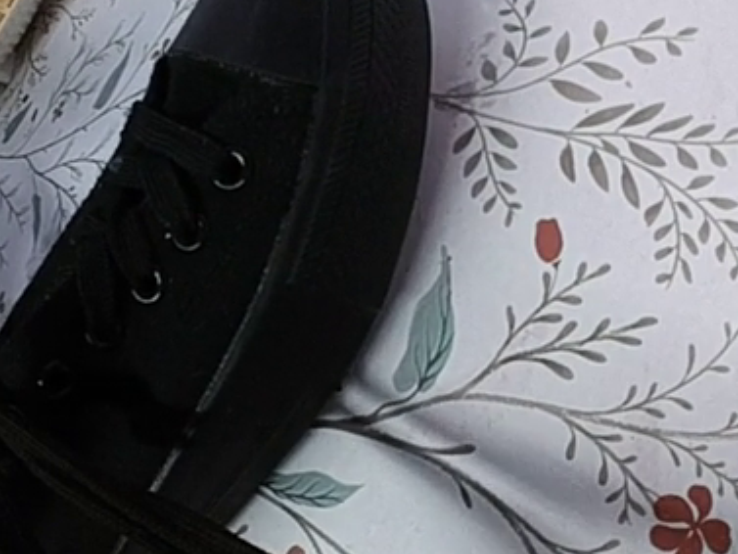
The spot at pixel (220, 404) sits 5 inches from the camera.
In the real scene, the spot at pixel (674, 183) and the spot at pixel (220, 404) are separated by 4 inches, point to point.
The spot at pixel (337, 10) lies at roughly 5 inches from the camera.
Depth-wise, of the spot at pixel (611, 404) and the spot at pixel (51, 175), the nearer is the spot at pixel (611, 404).
